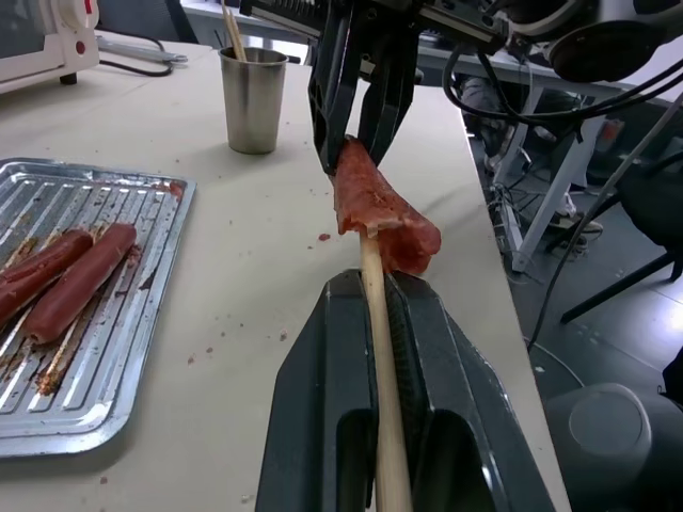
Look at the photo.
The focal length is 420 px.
The real-world length of the cup comes to approximately 10.1 cm.
Measured across, the cup comes to 5.3 cm.
